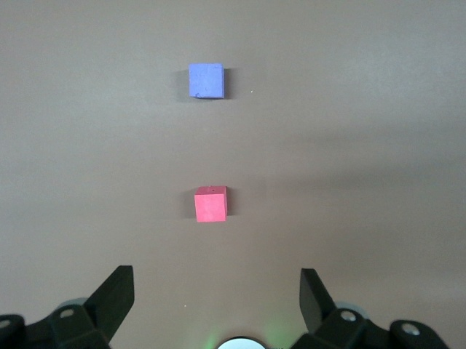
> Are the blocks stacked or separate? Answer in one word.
Separate
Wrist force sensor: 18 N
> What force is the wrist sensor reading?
The wrist force sensor reads 18 N.
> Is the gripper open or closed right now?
It is open
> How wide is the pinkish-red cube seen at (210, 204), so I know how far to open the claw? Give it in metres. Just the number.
0.066
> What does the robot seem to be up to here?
It seems to be getting ready to pick up one of the small cubes.
